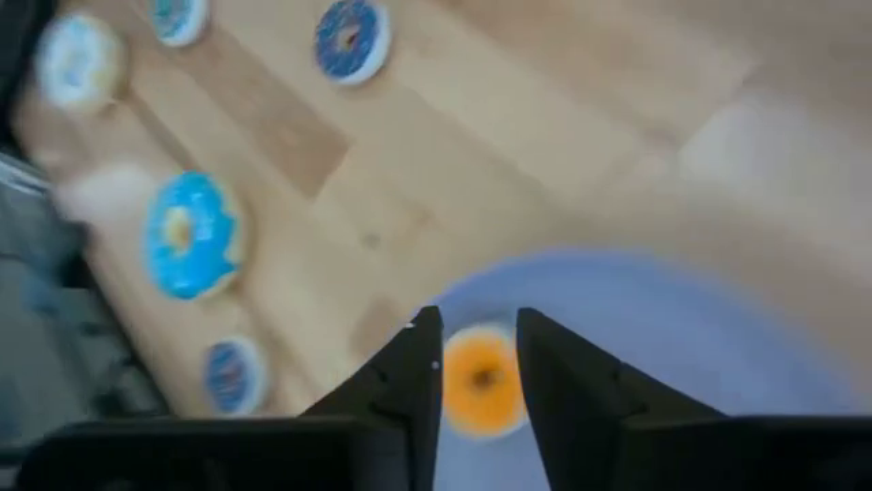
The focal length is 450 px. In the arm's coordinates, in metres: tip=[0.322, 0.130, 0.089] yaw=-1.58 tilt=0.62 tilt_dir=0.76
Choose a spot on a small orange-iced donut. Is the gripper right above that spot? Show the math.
Small orange-iced donut: at (483, 393)
Going straight down, the gripper lands at: (558, 305)
Gap right in the image ≈ -0.031 m
Gap up in the image ≈ -0.037 m
Image right, in the arm's axes = (cos(yaw), sin(yaw)) = (cos(-1.58), sin(-1.58)) = (-0.009, -1.000)
Image up, in the arm's axes = (-sin(yaw), cos(yaw)) = (1.000, -0.009)
Move = gap right × image right + gap up × image up = -0.031 × (-0.009, -1.000) + (-0.037) × (1.000, -0.009) = (-0.037, 0.031) m
New position = tip + move = (0.322, 0.130) + (-0.037, 0.031) = (0.285, 0.161) m
Distance to move = √((-0.037)² + 0.031²) = 0.048 m
Lined up (within 0.02 m)? 0.048 ≥ 0.02, so no
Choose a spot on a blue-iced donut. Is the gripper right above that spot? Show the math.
Blue-iced donut: at (195, 227)
Going straight down, the gripper lands at: (558, 305)
Gap right in the image ≈ -0.216 m
Gap up in the image ≈ 0.043 m
Image right, in the arm's axes = (cos(yaw), sin(yaw)) = (cos(-1.58), sin(-1.58)) = (-0.009, -1.000)
Image up, in the arm's axes = (-sin(yaw), cos(yaw)) = (1.000, -0.009)
Move = gap right × image right + gap up × image up = -0.216 × (-0.009, -1.000) + 0.043 × (1.000, -0.009) = (0.045, 0.216) m
New position = tip + move = (0.322, 0.130) + (0.045, 0.216) = (0.367, 0.346) m
Distance to move = √(0.045² + 0.216²) = 0.221 m
Lined up (within 0.02 m)? 0.221 ≥ 0.02, so no
